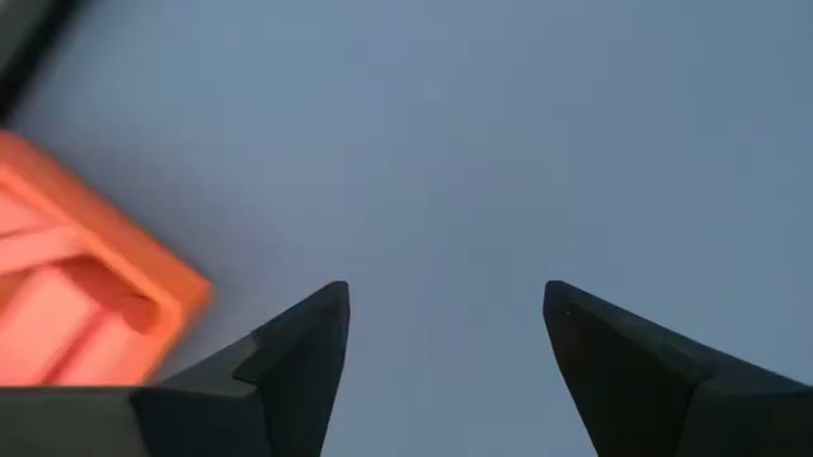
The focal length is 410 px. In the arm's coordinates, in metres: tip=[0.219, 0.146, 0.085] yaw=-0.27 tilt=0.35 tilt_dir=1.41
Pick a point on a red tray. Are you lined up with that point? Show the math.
Red tray: at (76, 305)
Spot straight below the gripper: (438, 270)
Error right in the image ≈ -0.159 m
Error up in the image ≈ -0.013 m
Image right, in the arm's axes = (cos(yaw), sin(yaw)) = (cos(-0.27), sin(-0.27)) = (0.964, -0.267)
Image up, in the arm's axes = (-sin(yaw), cos(yaw)) = (0.267, 0.964)
Move = error right × image right + error up × image up = -0.159 × (0.964, -0.267) + (-0.013) × (0.267, 0.964) = (-0.157, 0.030) m
Goal = tip + move = (0.219, 0.146) + (-0.157, 0.030) = (0.062, 0.176) m
Distance to move = √((-0.157)² + 0.030²) = 0.160 m
Lined up (within 0.02 m)? 0.160 ≥ 0.02, so no
